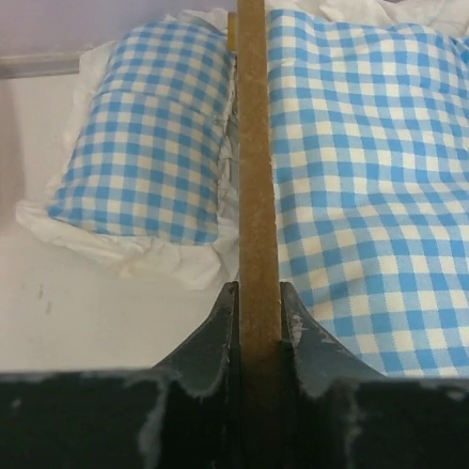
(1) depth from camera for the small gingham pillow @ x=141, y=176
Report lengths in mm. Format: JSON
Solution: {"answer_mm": 335}
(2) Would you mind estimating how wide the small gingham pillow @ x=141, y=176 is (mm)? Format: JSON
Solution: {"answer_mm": 118}
